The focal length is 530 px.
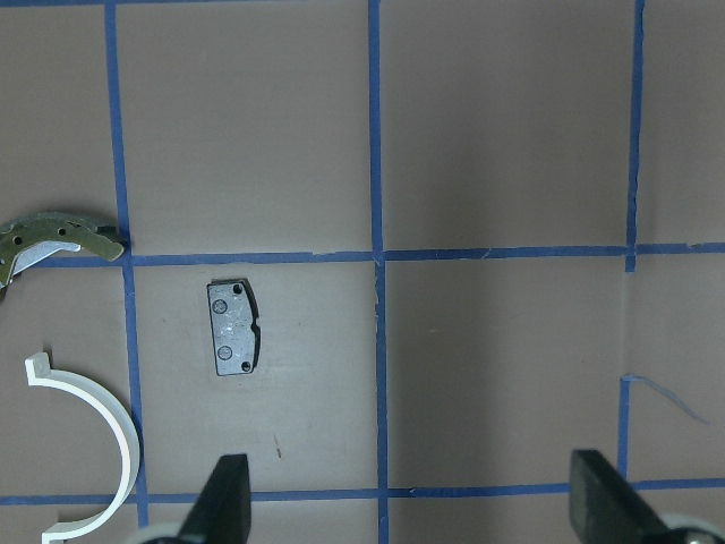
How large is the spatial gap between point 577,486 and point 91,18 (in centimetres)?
53.7

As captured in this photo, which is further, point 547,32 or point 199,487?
point 199,487

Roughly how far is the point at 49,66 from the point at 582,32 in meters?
0.49

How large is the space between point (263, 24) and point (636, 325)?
45.3 cm

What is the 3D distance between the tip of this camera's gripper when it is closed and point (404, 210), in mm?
358

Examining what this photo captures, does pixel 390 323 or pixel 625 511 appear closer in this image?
pixel 625 511

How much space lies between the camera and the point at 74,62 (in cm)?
47.9

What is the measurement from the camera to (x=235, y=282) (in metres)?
0.49

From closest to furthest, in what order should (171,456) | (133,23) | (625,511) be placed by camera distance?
(625,511) < (133,23) < (171,456)

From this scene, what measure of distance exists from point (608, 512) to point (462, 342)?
0.39 metres

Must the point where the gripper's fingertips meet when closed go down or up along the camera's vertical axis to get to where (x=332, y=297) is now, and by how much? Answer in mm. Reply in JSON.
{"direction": "up", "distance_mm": 35}

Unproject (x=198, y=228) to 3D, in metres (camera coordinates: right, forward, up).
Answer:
(-0.157, 0.496, 0.043)

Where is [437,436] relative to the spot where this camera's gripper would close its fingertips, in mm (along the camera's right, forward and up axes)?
(59, 361, -104)

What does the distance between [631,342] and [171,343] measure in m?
0.45

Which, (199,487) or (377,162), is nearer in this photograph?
(377,162)

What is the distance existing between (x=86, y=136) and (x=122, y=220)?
8.3cm

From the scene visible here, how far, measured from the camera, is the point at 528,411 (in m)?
0.52

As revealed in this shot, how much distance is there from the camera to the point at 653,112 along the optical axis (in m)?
0.49

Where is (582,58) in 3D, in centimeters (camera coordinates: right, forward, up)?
(20.0, 48.4, 19.9)

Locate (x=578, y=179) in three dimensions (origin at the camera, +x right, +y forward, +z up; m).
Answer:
(0.201, 0.496, 0.089)

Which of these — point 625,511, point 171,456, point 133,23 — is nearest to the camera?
point 625,511

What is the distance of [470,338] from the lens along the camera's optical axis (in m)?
0.51

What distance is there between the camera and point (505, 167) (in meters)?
0.49

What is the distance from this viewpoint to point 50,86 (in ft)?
1.58

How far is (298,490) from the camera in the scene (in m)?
0.53

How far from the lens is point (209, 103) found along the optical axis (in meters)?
0.48

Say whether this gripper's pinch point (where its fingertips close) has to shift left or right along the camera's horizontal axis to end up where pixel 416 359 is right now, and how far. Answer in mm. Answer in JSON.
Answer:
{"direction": "right", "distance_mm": 37}
